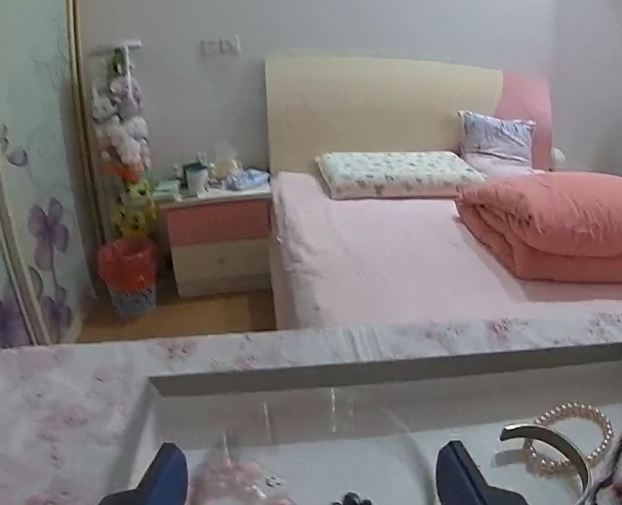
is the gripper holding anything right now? No, the gripper looks open with nothing between its tips.
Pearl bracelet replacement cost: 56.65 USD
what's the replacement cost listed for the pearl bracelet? 56.65 USD
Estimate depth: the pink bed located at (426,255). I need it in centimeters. 128
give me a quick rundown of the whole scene It's a bedroom with a bed in pink bedding, a small nightstand beside it and a stack of plush toys in the corner. In the foreground, a white tray with jewelry sits on a floral-patterned surface, with two dark gripper tips at the bottom edge.
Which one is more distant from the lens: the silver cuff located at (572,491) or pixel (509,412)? pixel (509,412)
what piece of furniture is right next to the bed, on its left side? a nightstand with drawers
